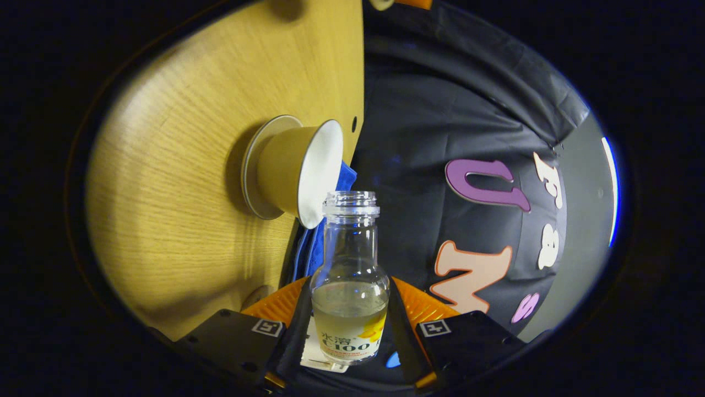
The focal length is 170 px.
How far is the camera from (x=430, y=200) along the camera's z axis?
52.9cm

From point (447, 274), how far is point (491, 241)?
0.233 meters

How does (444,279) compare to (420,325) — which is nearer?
(420,325)

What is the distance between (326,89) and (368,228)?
28.2 centimetres

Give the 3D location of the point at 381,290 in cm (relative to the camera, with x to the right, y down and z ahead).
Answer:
(2.1, 6.4, 10.6)

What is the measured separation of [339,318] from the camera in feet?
0.307

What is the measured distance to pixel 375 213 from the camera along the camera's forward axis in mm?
111

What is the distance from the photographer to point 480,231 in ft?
1.504

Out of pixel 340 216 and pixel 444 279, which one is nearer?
pixel 340 216

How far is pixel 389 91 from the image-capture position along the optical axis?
0.549m

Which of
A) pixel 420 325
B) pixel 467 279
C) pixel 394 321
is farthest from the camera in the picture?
pixel 467 279

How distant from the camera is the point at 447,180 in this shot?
0.511 m

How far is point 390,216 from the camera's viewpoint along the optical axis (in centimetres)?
55.4

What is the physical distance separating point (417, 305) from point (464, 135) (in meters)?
0.714

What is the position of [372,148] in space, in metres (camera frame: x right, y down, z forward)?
(0.077, -0.290, 0.623)

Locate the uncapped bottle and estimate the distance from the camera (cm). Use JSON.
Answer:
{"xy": [350, 275], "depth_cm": 10.6}

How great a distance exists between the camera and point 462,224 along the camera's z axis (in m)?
0.480

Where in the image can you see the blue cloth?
(315,248)

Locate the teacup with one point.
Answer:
(321, 165)

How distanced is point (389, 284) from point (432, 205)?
0.480 m
